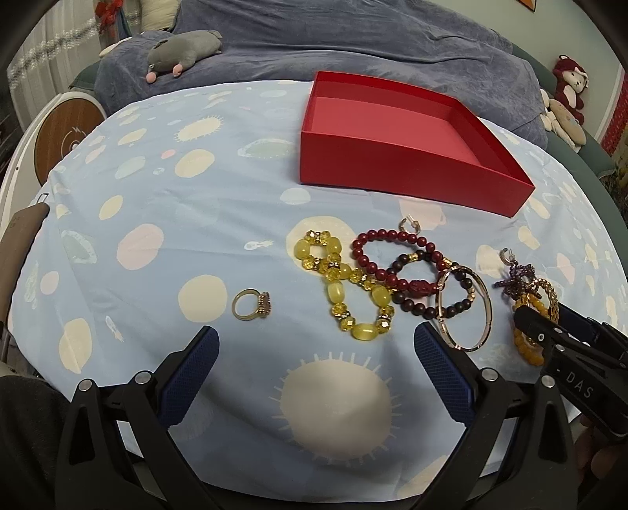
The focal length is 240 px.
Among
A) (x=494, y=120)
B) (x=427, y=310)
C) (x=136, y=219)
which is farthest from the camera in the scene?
(x=494, y=120)

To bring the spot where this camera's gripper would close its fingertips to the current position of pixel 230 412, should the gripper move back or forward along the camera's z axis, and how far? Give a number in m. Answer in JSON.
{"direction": "back", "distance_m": 0.028}

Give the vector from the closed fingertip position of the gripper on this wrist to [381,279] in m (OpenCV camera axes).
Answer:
(0.042, -0.020, 0.015)

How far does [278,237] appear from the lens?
169 millimetres

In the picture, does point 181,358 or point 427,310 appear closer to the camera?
point 181,358

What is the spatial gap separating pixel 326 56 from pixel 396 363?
1055mm

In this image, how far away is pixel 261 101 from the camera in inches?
12.47

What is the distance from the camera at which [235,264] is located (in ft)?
0.51

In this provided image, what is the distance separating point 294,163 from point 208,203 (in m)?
0.09

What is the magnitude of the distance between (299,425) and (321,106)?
367 mm

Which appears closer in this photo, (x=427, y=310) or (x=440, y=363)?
(x=440, y=363)

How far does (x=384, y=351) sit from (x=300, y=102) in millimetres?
348

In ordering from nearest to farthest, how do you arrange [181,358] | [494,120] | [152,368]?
[181,358] < [152,368] < [494,120]

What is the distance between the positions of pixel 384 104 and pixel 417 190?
234mm

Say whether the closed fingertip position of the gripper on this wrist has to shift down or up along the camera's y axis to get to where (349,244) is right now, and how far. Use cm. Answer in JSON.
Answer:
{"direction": "up", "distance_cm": 4.2}

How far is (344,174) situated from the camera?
7.47 inches

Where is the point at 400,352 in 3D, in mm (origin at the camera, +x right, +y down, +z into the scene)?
(50, 57, 128)

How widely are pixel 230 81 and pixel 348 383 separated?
38.66 inches

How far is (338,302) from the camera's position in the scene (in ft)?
0.46

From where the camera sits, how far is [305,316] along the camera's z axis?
13.9 cm

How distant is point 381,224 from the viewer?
0.592ft

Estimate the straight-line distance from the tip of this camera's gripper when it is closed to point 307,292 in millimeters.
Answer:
20

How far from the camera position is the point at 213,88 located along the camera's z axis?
37.3cm

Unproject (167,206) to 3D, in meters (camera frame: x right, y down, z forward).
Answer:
(-0.131, -0.043, 0.182)

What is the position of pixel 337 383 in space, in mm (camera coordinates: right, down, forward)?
(12, 69, 117)

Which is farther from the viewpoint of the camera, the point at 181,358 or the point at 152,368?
the point at 152,368

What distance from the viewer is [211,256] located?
0.16 m
